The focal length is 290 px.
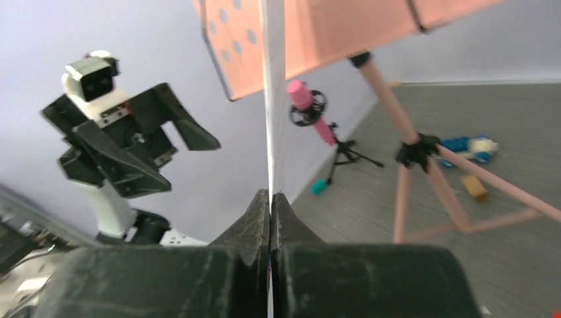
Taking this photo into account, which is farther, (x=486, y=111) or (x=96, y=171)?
(x=486, y=111)

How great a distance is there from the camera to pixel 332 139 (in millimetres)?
770

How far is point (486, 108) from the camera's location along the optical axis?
68.4 cm

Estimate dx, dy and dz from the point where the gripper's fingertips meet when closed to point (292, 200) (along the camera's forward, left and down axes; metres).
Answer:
(0.868, -0.059, 0.116)

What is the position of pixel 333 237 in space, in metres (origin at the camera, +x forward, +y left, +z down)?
(0.743, -0.146, 0.195)

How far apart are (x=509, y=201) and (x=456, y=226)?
0.100 metres

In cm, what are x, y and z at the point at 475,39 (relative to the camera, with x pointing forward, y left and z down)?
(70.5, -49.4, -30.6)

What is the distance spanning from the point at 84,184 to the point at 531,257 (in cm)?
73.3

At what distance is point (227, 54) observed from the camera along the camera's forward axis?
0.406 metres

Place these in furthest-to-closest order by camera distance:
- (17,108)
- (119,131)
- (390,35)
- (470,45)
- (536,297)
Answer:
(470,45) > (17,108) > (536,297) > (119,131) > (390,35)

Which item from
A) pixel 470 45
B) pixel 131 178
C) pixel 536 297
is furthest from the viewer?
pixel 470 45

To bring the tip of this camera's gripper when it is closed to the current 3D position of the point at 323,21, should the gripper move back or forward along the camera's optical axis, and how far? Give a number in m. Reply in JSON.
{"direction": "forward", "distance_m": 0.075}

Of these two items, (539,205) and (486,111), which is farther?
(486,111)

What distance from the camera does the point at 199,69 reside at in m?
0.807

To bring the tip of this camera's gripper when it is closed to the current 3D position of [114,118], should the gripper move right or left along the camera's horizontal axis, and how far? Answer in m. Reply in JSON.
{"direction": "left", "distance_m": 0.199}

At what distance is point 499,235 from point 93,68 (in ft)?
2.189

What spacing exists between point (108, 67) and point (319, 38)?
25.8cm

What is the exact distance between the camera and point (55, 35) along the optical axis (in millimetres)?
651

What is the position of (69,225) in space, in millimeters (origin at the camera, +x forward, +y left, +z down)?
(741, 542, 165)

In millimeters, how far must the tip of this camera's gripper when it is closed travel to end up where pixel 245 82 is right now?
277

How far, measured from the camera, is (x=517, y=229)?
0.485 m

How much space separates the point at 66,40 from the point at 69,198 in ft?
1.272

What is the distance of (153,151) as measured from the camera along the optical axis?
0.394 meters

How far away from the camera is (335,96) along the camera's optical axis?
103.2cm

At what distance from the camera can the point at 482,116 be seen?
26.71 inches

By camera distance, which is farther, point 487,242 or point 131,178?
point 487,242

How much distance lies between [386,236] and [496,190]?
231mm
